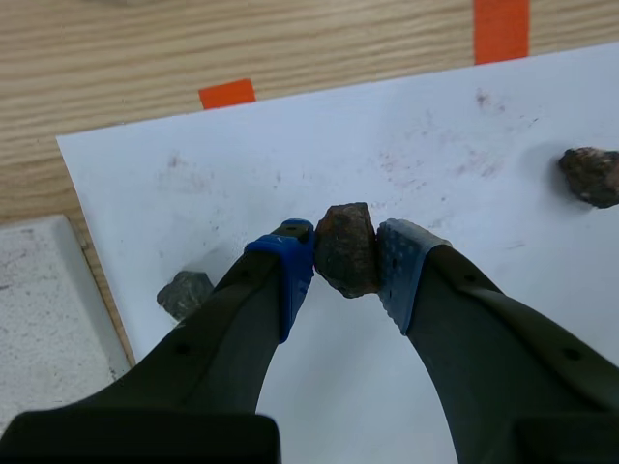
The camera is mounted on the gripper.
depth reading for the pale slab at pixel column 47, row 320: 157 millimetres
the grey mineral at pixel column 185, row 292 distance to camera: 149 millimetres
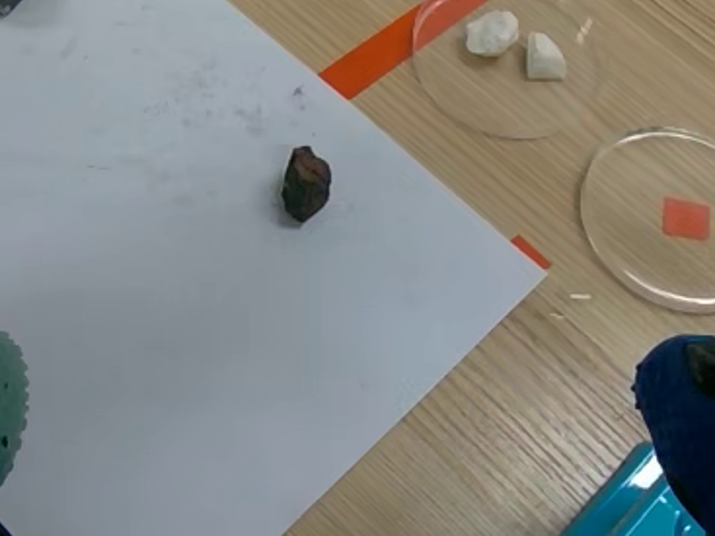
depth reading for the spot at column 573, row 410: 287 millimetres
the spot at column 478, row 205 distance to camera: 328 millimetres
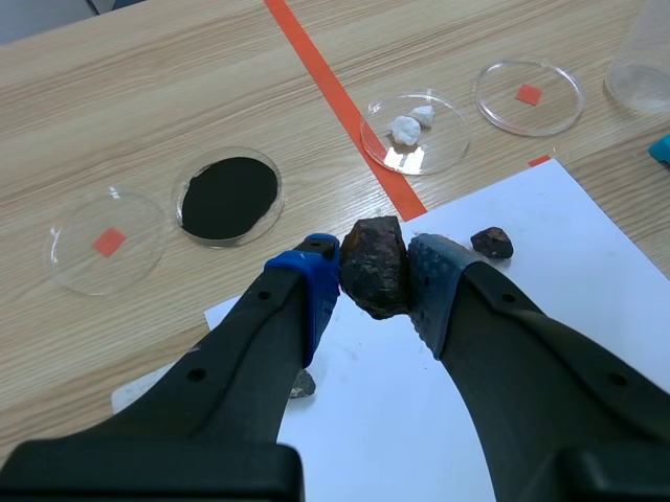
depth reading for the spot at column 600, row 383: 72 millimetres
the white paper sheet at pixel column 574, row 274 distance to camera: 286 millimetres
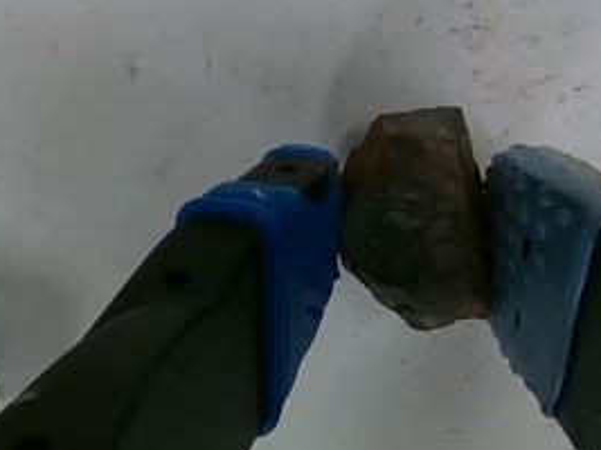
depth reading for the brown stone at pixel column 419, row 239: 127 millimetres
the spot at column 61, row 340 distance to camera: 139 millimetres
